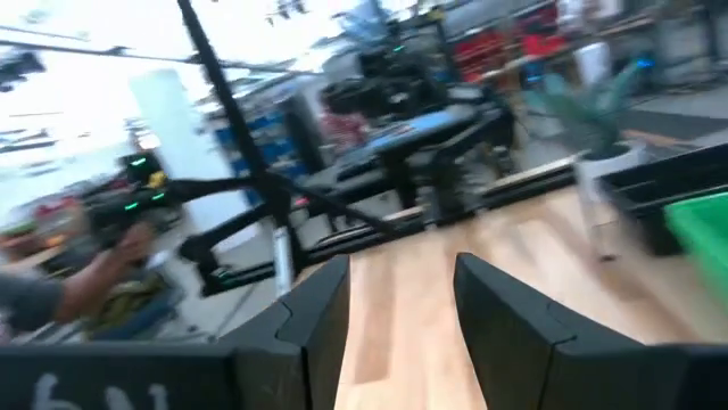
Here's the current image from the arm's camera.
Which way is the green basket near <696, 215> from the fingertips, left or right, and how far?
Right by 342 mm.
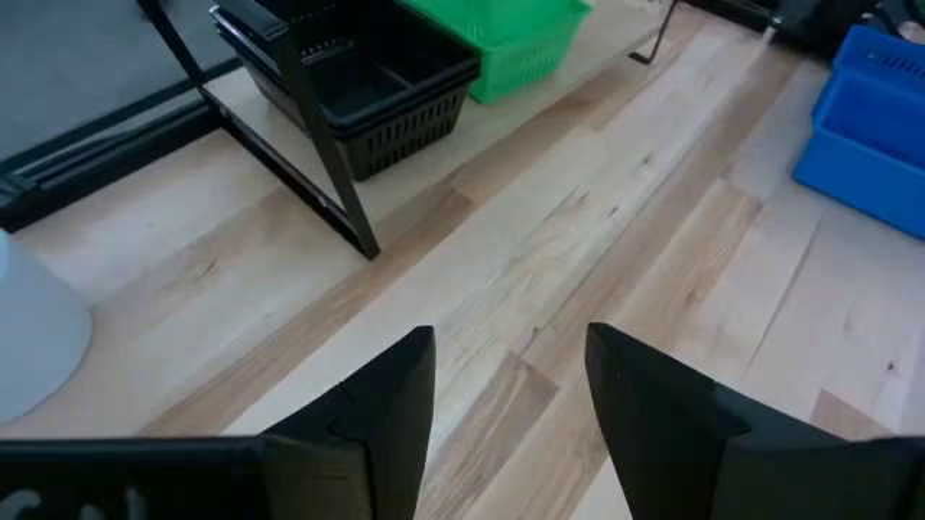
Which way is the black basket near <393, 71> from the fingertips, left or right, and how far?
Left by 68 mm.
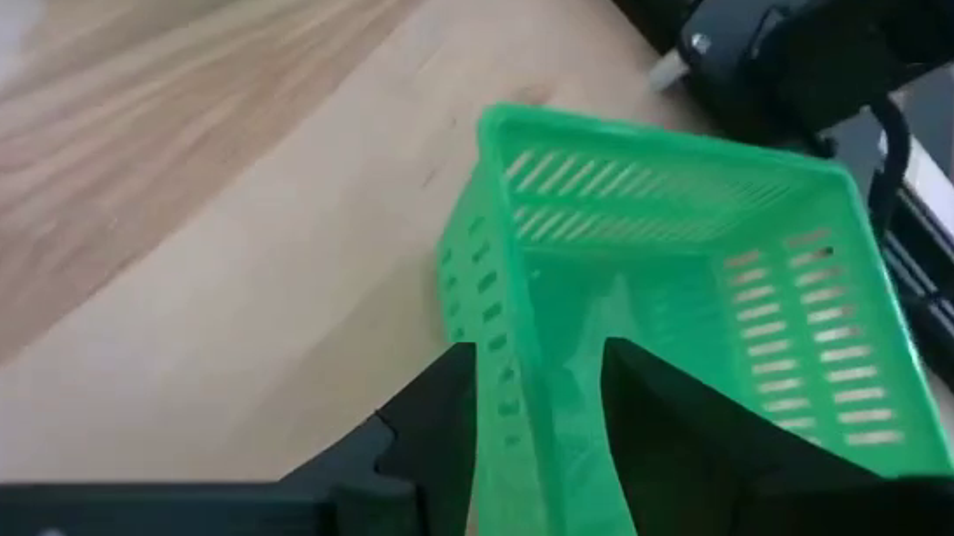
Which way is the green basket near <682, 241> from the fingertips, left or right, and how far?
Right by 63 mm.
